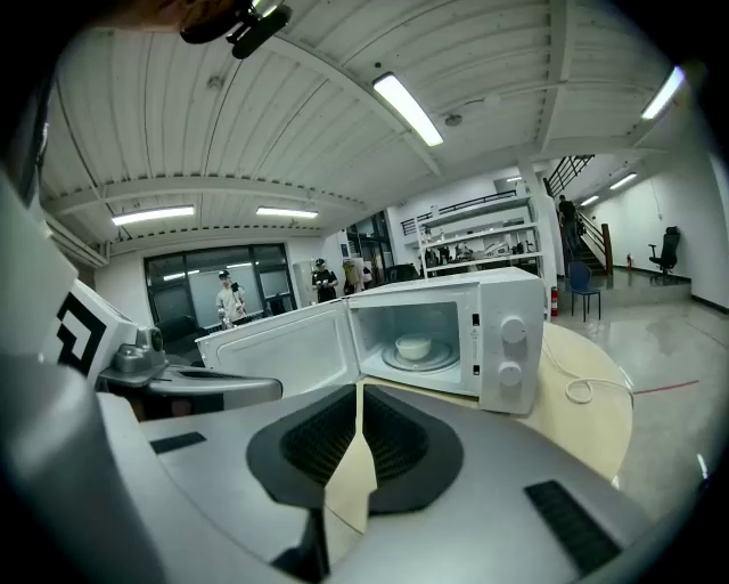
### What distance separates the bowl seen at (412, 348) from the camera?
The depth is 44 centimeters.

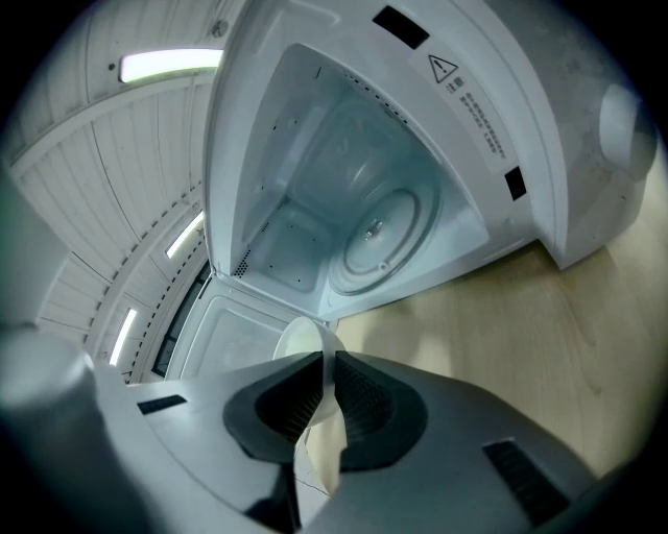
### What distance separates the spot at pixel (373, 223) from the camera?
The depth is 28 centimeters.

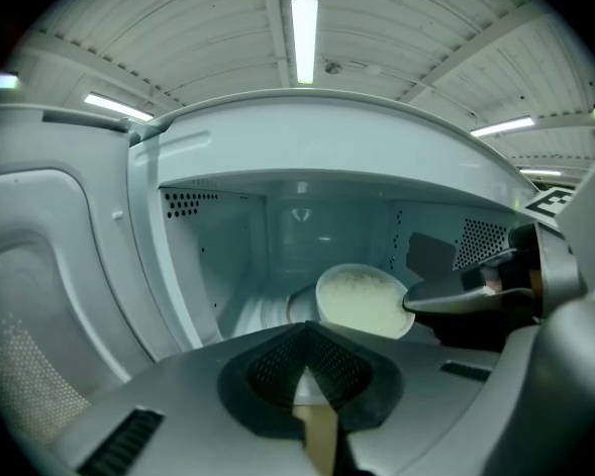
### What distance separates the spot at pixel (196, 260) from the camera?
The depth is 10 centimeters.

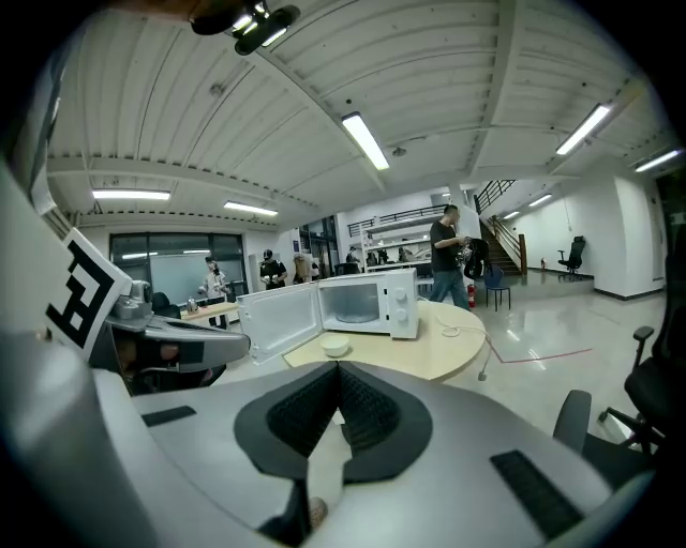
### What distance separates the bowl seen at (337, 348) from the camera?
The depth is 52 centimeters.

